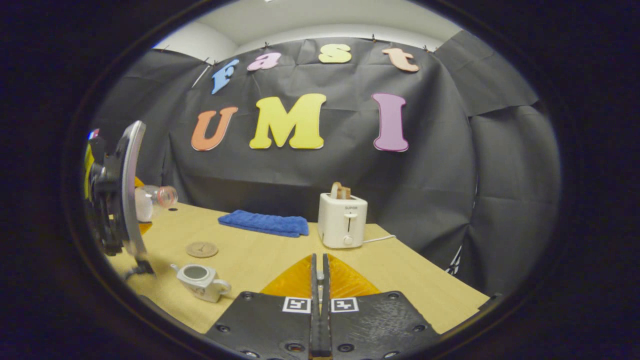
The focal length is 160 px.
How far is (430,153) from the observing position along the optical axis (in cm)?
58.0

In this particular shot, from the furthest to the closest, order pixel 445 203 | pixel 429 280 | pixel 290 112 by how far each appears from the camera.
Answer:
pixel 290 112 > pixel 445 203 > pixel 429 280

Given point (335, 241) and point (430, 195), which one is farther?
point (430, 195)

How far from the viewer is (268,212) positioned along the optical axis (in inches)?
30.06

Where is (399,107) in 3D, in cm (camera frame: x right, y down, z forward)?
(36.7, -45.3, 58.1)

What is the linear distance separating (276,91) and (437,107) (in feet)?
2.698

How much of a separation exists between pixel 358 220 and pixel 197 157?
93.7cm

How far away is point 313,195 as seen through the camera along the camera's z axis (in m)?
0.718

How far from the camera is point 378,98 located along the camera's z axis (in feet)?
1.962

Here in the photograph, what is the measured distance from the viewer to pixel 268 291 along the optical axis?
0.257ft

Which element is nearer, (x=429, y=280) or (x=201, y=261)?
(x=429, y=280)

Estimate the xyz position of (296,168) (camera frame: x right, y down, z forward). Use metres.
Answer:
(-0.095, -0.137, 0.714)

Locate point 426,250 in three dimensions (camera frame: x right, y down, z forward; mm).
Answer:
(524, 302, 626)

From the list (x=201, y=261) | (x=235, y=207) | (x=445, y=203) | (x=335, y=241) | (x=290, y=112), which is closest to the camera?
(x=201, y=261)

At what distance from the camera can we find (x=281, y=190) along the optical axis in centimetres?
72.9

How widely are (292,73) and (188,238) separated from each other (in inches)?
39.94

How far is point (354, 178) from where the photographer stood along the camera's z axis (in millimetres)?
678

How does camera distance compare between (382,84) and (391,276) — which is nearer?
(391,276)

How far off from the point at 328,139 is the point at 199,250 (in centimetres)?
66.7

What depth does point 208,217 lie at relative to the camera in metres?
0.641

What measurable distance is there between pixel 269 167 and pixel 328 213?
1.381 ft

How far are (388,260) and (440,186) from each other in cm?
47.2

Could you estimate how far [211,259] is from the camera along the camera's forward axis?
31.6 cm
